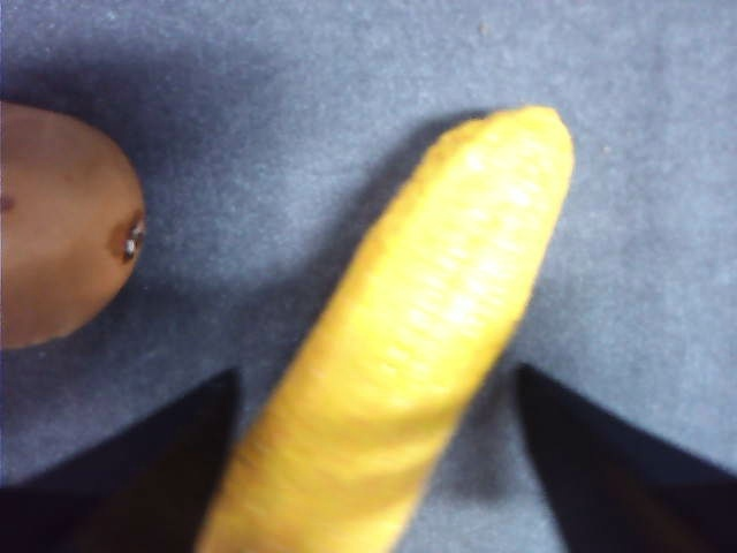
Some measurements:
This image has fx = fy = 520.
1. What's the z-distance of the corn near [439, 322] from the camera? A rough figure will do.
About 4 inches.
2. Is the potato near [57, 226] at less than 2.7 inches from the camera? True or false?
False.
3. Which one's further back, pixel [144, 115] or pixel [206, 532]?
Pixel [144, 115].
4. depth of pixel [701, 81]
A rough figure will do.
About 5 inches.
